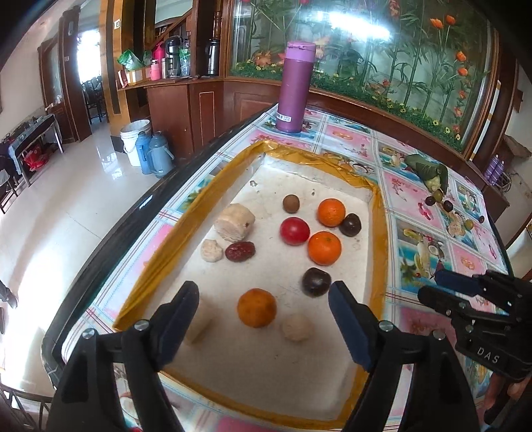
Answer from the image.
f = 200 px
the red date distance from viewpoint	0.19 m
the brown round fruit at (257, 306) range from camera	0.15 m
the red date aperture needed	0.02 m
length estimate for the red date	0.03 m
